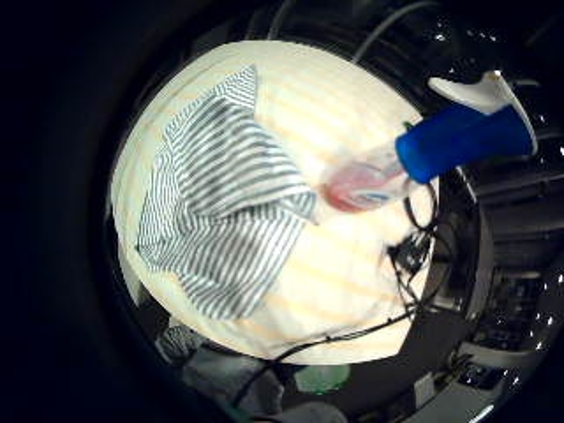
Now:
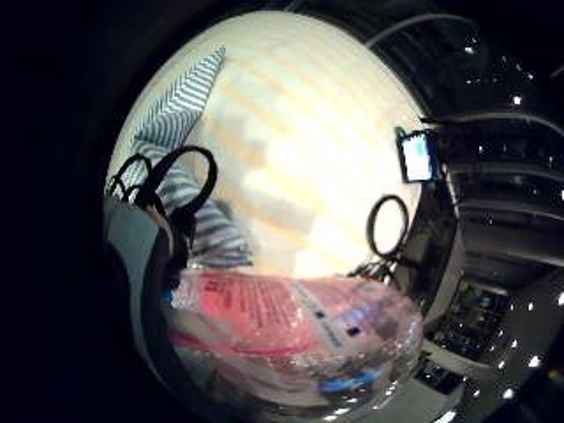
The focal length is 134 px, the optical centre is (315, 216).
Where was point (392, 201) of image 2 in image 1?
hidden
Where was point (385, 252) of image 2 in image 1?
[424, 225]
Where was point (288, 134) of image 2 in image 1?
[328, 129]
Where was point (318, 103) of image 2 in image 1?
[342, 107]
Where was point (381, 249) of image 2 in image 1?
[421, 222]
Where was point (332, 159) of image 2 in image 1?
[364, 145]
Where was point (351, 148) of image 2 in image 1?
[376, 138]
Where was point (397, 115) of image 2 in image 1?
[401, 112]
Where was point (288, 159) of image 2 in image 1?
[333, 145]
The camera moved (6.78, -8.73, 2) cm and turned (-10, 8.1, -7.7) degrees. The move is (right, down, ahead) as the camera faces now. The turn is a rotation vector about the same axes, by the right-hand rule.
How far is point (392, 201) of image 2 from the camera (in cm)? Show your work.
Same point in image 1: hidden, so can't triangulate
Depth by eye ~ 31.5 cm
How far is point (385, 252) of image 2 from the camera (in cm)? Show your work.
Same point in image 1: (424, 225)
Lens distortion: too large to triangulate
Depth by eye ~ 31.5 cm
